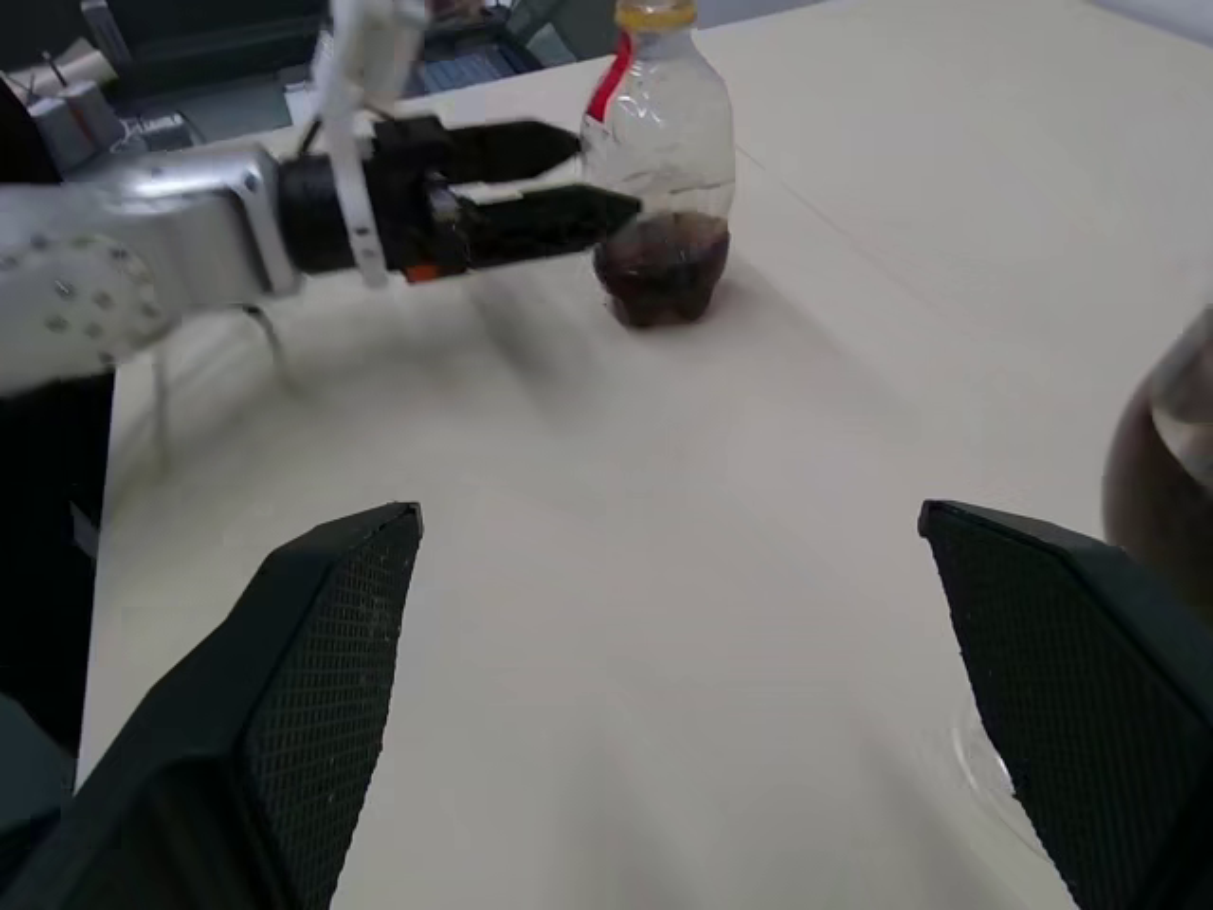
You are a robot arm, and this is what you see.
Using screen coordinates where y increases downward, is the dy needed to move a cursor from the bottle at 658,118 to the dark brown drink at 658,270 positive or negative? positive
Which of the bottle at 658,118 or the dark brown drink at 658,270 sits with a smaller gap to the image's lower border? the dark brown drink
